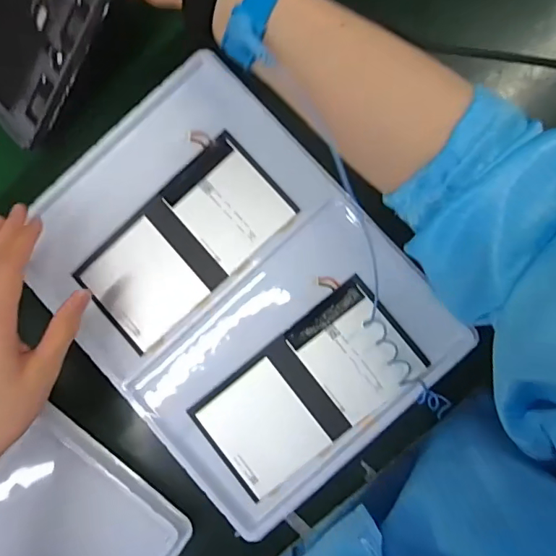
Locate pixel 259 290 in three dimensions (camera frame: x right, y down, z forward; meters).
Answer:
(-0.015, 0.010, 0.387)

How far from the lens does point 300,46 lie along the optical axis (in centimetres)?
29.1

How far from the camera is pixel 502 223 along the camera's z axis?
0.787 feet

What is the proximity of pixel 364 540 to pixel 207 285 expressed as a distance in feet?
0.693

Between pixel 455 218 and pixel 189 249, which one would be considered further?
pixel 189 249

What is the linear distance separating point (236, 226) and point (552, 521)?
0.277 metres

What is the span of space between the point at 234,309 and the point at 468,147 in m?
0.214

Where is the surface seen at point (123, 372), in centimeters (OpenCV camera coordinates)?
(-12.5, 7.7, 39.1)

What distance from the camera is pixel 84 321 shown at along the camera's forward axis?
393 mm

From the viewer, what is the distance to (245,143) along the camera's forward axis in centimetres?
39.2

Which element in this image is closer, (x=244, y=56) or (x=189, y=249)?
(x=244, y=56)

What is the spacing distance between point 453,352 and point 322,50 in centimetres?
23.4

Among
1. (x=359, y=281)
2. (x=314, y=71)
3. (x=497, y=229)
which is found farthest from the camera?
(x=359, y=281)

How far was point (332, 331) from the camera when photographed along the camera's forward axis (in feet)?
1.261

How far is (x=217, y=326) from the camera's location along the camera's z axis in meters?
0.391

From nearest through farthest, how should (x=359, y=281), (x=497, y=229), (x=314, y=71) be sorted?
(x=497, y=229) → (x=314, y=71) → (x=359, y=281)

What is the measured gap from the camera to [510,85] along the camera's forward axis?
0.389m

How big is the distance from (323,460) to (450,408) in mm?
108

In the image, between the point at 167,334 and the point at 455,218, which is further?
the point at 167,334

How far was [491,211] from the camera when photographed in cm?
24.2

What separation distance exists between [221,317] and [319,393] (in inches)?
3.90

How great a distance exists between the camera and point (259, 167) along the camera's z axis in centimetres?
39.2

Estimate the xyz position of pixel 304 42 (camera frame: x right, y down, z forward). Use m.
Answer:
(0.016, -0.142, 0.289)
